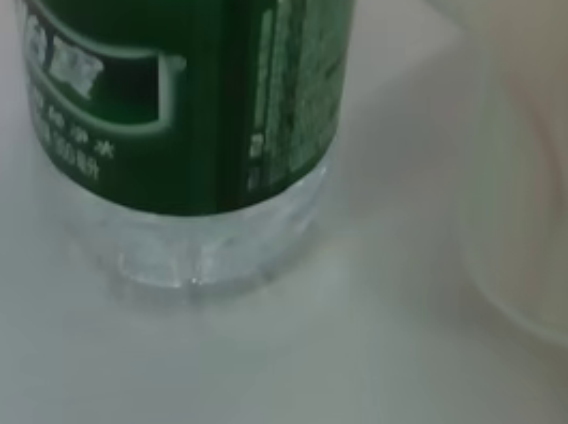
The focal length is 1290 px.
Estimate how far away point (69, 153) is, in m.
0.231
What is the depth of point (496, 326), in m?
0.258
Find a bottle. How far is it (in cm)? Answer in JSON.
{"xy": [187, 13], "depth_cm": 19.6}
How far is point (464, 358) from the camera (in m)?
0.254
